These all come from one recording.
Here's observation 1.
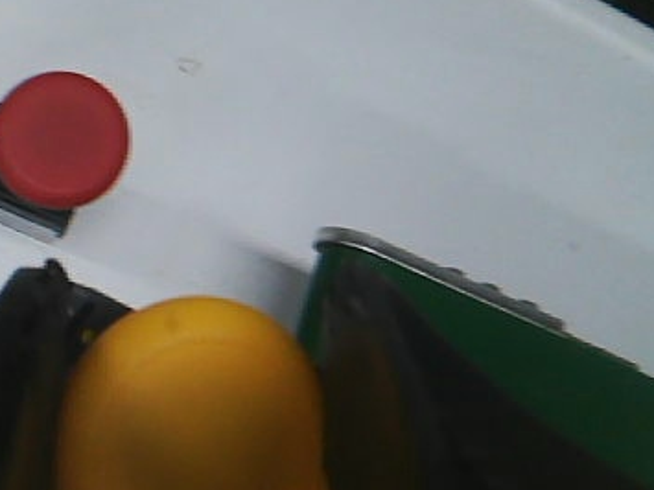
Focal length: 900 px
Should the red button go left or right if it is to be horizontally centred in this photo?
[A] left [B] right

B

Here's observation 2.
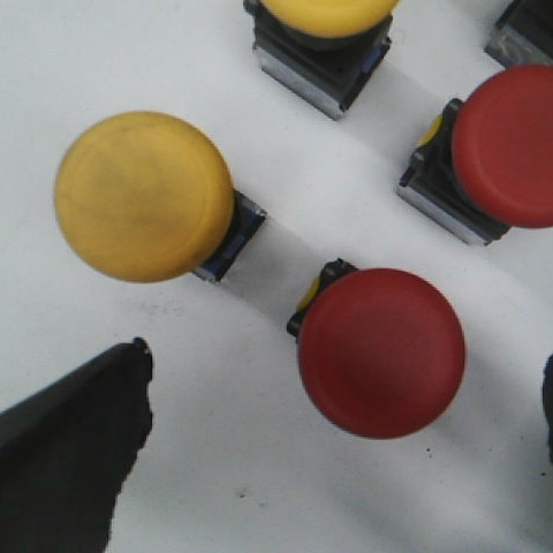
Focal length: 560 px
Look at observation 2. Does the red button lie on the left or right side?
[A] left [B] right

B

